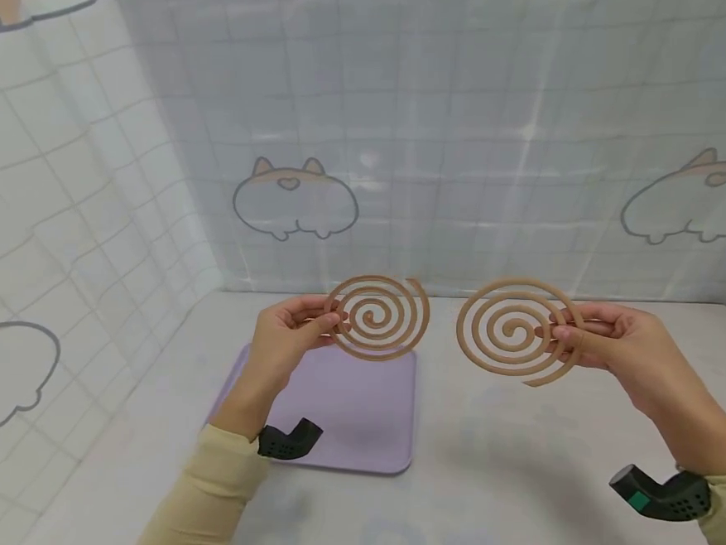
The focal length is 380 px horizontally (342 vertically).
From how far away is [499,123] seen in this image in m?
0.499

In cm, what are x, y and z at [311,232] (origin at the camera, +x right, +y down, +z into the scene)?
(-9.1, -7.7, 67.7)

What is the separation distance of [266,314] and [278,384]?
0.075m

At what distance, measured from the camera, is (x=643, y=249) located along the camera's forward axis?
2.019ft

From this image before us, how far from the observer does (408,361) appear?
0.619 metres

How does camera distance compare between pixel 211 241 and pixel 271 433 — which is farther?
pixel 211 241

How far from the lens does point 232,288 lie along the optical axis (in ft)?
2.678

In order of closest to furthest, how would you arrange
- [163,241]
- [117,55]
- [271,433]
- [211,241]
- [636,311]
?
1. [636,311]
2. [271,433]
3. [117,55]
4. [163,241]
5. [211,241]

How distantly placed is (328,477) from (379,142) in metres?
0.494

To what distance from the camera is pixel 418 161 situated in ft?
1.826

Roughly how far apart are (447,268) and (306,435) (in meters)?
0.410

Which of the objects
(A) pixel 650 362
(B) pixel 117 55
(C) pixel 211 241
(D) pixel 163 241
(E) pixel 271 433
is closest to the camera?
(A) pixel 650 362

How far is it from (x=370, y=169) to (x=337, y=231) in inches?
5.67

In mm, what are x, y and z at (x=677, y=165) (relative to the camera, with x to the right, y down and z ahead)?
(426, -161, 511)

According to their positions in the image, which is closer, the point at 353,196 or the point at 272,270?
the point at 353,196

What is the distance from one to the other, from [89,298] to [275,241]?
293 mm

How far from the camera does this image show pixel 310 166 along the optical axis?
0.575m

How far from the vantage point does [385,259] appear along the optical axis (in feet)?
2.275

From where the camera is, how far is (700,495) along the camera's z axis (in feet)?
0.910

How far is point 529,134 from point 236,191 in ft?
1.470

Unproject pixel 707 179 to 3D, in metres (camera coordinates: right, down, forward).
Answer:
(0.476, -0.143, 0.520)

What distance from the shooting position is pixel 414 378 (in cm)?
59.4

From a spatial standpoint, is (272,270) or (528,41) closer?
(528,41)
